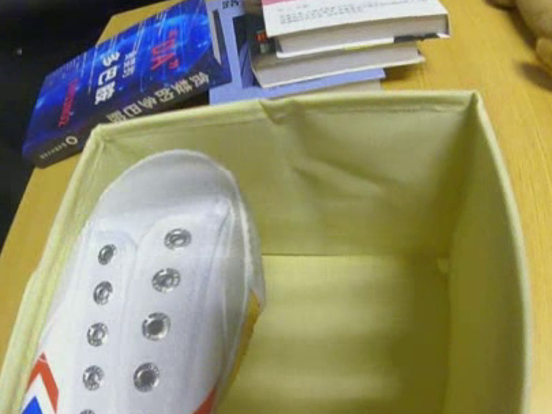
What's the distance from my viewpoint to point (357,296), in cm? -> 31.8 cm.
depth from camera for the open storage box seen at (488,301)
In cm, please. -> 18.3 cm.
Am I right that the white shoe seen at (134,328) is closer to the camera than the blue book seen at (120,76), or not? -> Yes.
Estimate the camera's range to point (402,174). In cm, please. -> 24.3 cm.
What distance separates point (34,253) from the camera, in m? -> 0.448 m.
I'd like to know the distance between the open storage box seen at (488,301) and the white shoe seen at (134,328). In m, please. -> 0.152 m.
